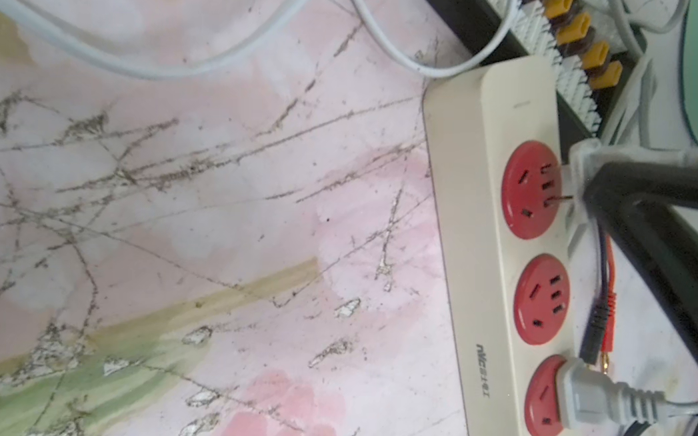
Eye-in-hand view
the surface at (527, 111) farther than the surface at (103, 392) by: 7.4 centimetres
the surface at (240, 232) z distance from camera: 15.3 centimetres
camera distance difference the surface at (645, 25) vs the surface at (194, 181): 11.6 centimetres
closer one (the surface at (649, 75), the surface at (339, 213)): the surface at (339, 213)
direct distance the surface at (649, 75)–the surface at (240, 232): 24.3 centimetres
